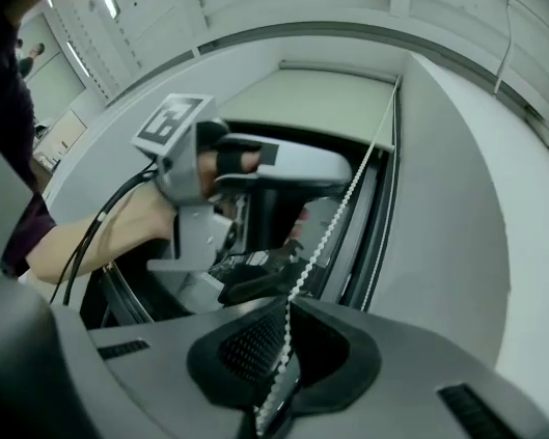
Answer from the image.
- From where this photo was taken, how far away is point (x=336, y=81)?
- 62.9cm
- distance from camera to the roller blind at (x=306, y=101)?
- 54.5cm
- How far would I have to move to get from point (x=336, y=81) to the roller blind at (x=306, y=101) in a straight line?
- 32.6cm
